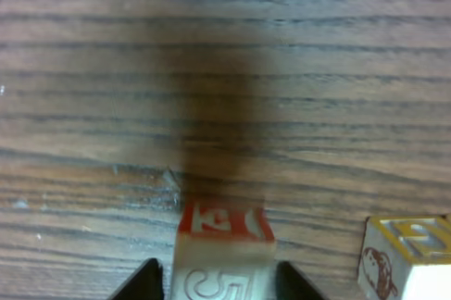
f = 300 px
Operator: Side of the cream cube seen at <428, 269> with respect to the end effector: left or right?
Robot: Should be right.
